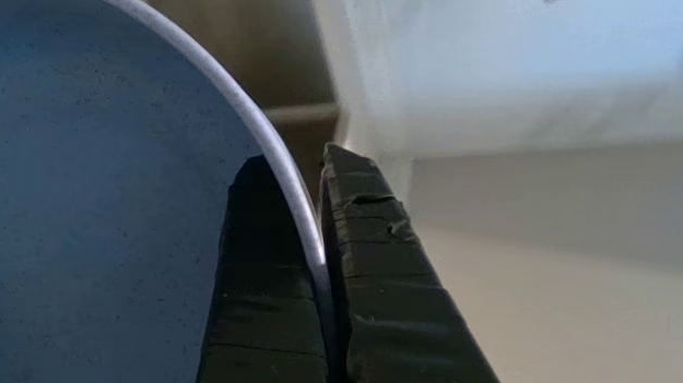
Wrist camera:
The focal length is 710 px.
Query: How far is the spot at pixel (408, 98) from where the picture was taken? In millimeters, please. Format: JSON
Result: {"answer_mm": 1093}
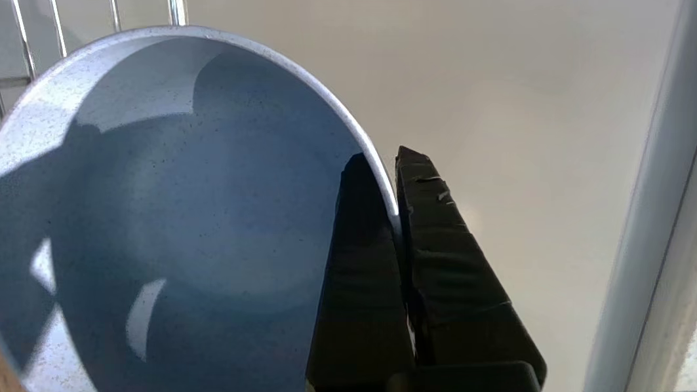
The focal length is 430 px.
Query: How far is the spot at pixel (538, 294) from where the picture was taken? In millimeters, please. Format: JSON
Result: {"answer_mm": 274}
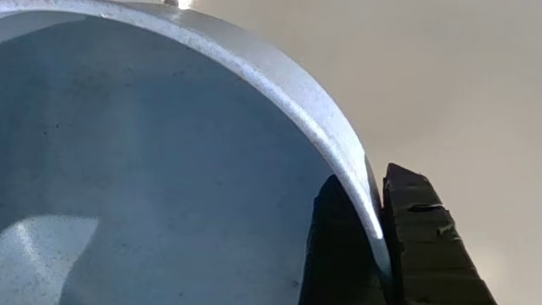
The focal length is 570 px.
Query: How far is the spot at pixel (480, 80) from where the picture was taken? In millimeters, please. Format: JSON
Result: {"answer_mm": 240}
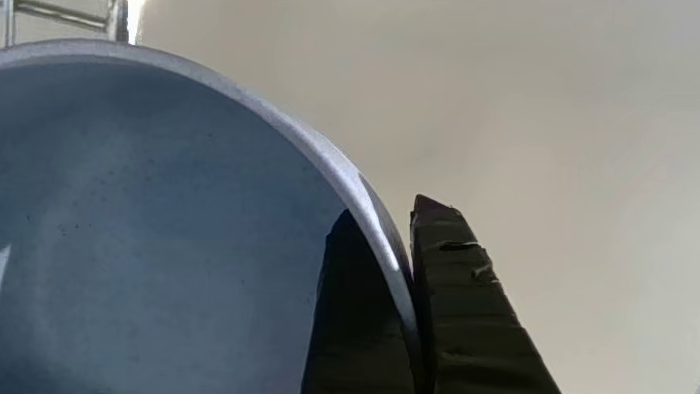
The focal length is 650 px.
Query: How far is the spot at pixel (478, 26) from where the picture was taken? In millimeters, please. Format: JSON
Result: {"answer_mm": 243}
